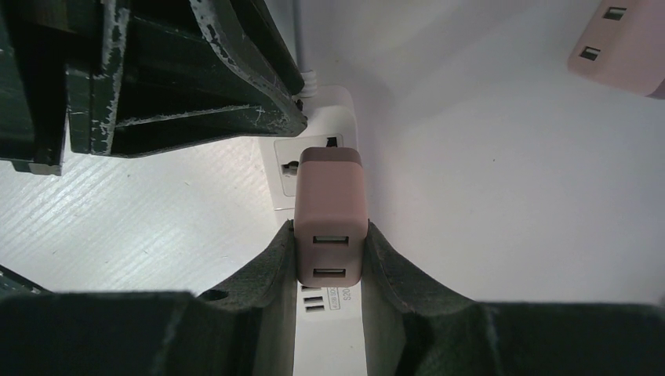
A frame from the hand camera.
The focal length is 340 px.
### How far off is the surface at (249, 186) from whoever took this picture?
About 0.213 m.

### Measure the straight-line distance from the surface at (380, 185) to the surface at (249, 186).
The distance is about 0.083 m.

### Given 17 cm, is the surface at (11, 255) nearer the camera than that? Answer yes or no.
no

